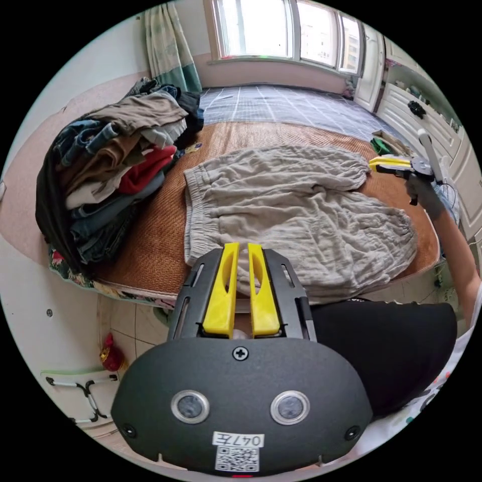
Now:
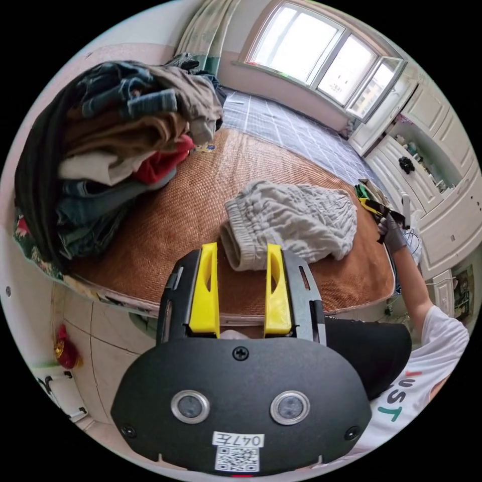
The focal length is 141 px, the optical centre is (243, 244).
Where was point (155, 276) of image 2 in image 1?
[151, 268]
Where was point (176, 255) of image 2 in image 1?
[167, 248]
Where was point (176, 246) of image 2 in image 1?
[166, 239]
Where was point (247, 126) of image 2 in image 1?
[235, 115]
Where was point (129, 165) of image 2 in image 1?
[111, 185]
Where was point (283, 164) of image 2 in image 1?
[278, 137]
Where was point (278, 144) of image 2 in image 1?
[270, 121]
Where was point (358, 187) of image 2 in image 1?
[373, 141]
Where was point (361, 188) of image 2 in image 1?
[377, 141]
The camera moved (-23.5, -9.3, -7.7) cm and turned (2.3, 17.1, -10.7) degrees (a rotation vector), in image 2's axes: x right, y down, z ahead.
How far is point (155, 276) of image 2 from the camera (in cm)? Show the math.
Match in image 1: (151, 268)
Lens distortion: too large to triangulate
Depth by eye ≈ 48.5 cm
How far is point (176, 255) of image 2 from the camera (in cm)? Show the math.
Match in image 1: (167, 248)
Lens distortion: too large to triangulate
Depth by eye ≈ 54.5 cm
